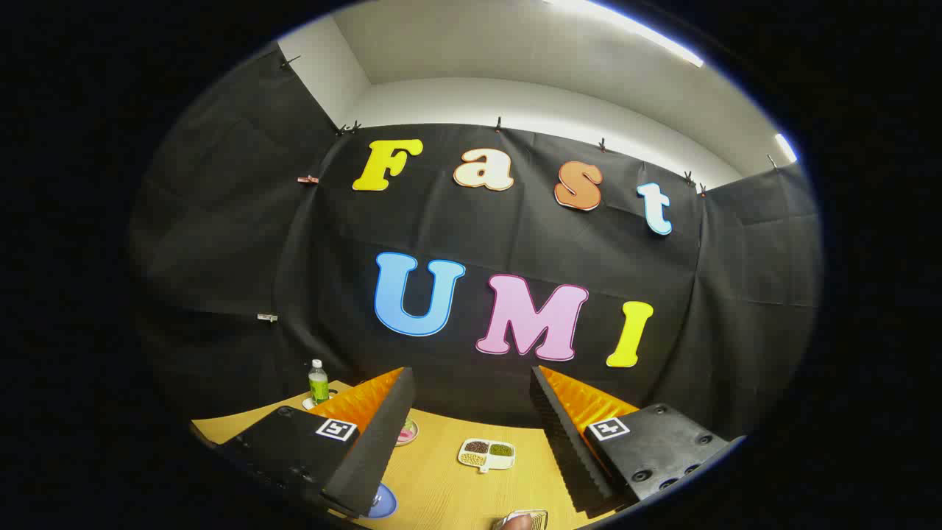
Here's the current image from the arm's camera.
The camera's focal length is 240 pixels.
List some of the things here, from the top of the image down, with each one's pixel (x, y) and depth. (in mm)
- yellow letter: [381, 158]; 936 mm
- yellow letter: [493, 174]; 913 mm
- orange letter: [578, 189]; 883 mm
- blue letter: [654, 201]; 844 mm
- blue letter: [394, 267]; 859 mm
- purple letter: [514, 308]; 821 mm
- yellow letter: [636, 313]; 811 mm
- green labeled bottle: [317, 377]; 549 mm
- pink plate: [408, 433]; 564 mm

